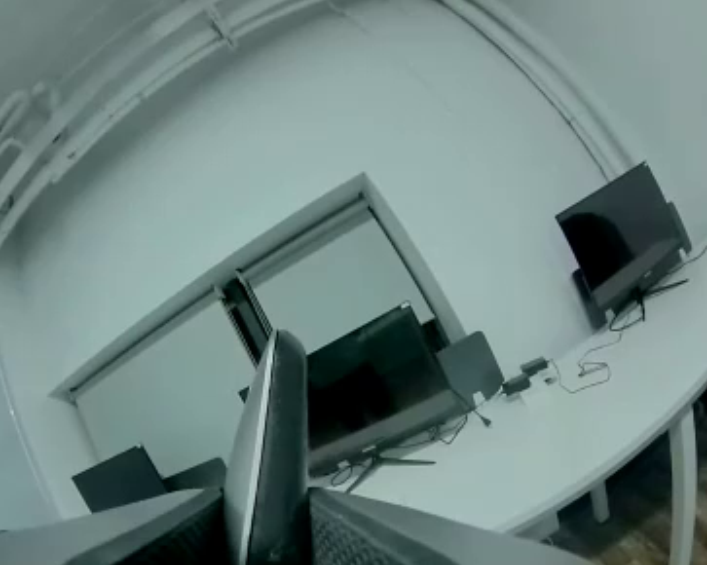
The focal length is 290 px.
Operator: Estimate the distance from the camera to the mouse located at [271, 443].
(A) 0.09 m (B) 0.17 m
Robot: A
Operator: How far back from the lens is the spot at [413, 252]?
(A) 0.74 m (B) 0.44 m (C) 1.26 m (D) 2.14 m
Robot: C
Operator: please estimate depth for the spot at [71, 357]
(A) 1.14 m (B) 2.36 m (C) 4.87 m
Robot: A
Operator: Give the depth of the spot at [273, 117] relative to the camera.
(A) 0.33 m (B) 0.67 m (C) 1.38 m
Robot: C
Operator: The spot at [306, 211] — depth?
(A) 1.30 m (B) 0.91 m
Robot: A
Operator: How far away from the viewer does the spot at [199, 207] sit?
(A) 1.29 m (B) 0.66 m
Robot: A
